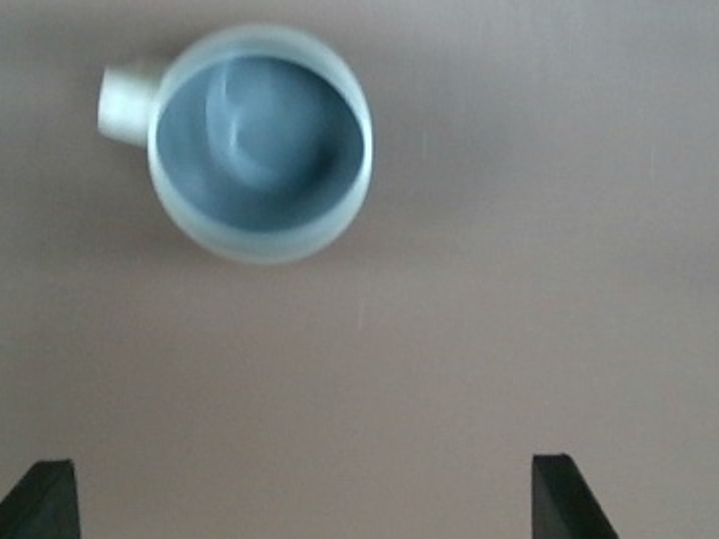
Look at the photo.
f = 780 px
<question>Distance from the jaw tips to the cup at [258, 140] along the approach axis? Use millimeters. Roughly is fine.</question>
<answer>213 mm</answer>
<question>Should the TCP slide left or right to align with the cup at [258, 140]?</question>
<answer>Left</answer>
